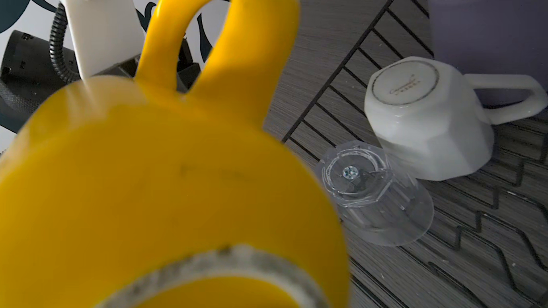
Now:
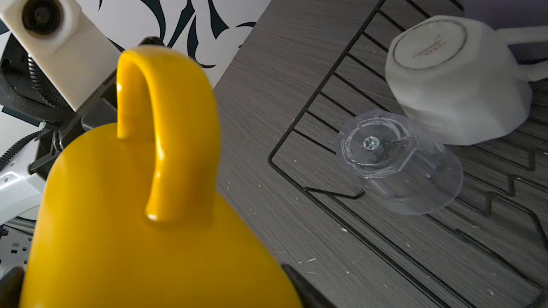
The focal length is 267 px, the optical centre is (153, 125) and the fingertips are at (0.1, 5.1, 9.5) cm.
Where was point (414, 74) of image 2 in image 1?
[391, 109]
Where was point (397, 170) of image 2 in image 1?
[374, 200]
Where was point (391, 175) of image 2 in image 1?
[368, 205]
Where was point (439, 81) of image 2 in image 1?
[413, 118]
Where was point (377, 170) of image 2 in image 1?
[355, 199]
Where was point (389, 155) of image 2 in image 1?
[366, 185]
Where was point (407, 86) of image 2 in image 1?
[384, 120]
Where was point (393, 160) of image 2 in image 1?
[371, 191]
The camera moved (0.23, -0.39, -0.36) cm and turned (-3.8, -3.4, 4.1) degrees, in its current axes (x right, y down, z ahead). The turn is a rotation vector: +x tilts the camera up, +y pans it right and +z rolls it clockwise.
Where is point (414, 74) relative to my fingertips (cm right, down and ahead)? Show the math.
Same point in image 1: (391, 109)
Lens distortion: small
With the camera's turn undone = (391, 109) rotated by (3.8, 3.4, -4.1) degrees = (421, 71)
Parallax in x = 421 - 414 = 7 px, too small to triangulate
Depth: about 22.3 cm
Right of the camera: about 21.8 cm
Down from the camera: about -3.9 cm
From the fingertips = (right, down, depth) - fingertips = (21.8, -3.9, 22.3) - (0.1, 5.1, 9.5) = (21.7, -9.0, 12.8) cm
Between the fingers? no
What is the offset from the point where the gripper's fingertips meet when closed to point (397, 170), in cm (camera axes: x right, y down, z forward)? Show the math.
Same point in image 1: (374, 200)
Lens distortion: small
With the camera's turn undone = (374, 200) rotated by (3.8, 3.4, -4.1) degrees = (403, 168)
Parallax in x = 403 - 397 = 6 px, too small to triangulate
Depth: about 23.0 cm
Right of the camera: about 21.1 cm
Down from the camera: about 3.6 cm
From the fingertips = (right, down, depth) - fingertips = (21.1, 3.6, 23.0) - (0.1, 5.1, 9.5) = (21.0, -1.5, 13.5) cm
Between the fingers? no
